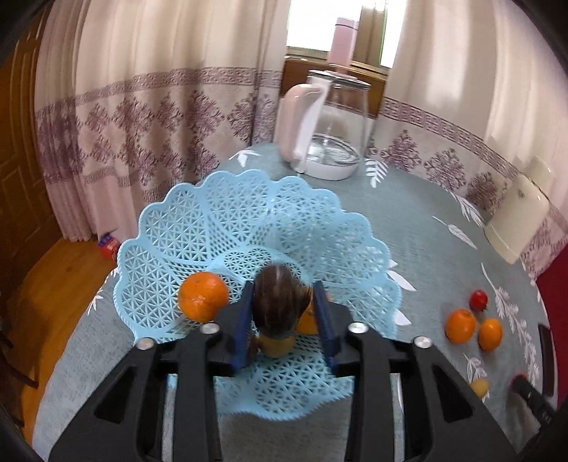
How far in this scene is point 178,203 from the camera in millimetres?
185

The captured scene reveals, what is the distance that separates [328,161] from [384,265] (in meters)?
0.25

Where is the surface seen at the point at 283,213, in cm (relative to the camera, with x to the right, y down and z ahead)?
(0.1, -2.1, 23.3)

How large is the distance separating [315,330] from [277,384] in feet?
0.16

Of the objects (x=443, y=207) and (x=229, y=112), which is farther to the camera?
(x=229, y=112)

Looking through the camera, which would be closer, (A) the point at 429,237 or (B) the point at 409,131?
(A) the point at 429,237

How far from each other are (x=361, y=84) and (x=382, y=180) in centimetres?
20.2

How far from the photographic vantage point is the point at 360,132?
14.64 inches

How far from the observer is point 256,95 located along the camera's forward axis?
495 millimetres

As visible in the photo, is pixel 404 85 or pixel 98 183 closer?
pixel 404 85

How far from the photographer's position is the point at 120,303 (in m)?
0.10

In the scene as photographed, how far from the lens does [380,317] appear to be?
142 millimetres

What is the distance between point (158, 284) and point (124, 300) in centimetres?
4.2

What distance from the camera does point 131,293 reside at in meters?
0.12

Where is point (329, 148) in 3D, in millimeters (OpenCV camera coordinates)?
(90, -158, 384)

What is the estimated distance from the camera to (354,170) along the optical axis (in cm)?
39.9

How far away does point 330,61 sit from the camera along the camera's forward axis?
1.457 ft
